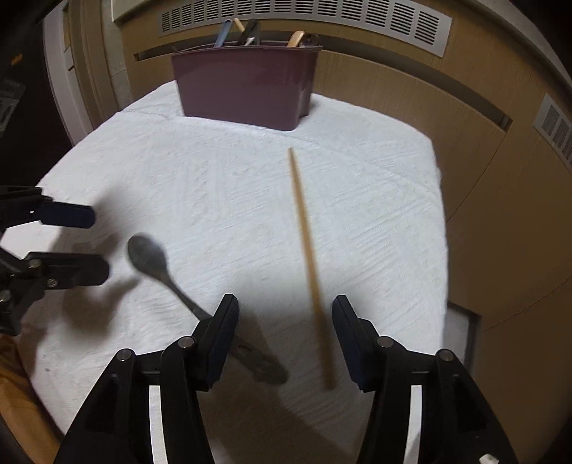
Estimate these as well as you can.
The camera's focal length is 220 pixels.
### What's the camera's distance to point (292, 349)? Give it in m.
0.112 metres

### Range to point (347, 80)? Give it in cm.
27.7 centimetres

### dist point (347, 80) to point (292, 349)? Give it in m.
0.376 metres

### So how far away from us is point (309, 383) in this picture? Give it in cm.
10.0 centimetres

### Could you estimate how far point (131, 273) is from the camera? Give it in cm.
12.9 centimetres

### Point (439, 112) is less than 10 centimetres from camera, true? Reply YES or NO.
NO

